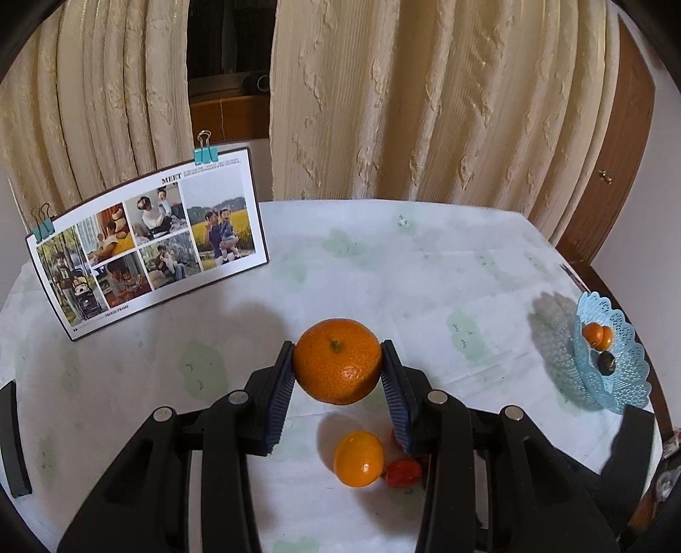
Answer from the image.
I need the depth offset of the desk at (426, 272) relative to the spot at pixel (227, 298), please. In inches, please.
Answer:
2.3 inches.
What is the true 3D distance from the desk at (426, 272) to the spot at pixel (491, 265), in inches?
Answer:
5.2 inches.
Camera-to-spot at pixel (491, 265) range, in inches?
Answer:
14.4 inches.
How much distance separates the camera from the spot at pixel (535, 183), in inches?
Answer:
26.6 inches.
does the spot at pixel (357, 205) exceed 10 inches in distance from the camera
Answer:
Yes.
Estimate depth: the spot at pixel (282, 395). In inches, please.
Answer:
3.4 inches.
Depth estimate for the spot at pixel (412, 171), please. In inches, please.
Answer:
22.5 inches.
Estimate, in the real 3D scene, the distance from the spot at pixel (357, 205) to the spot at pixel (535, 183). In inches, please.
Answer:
29.6 inches.
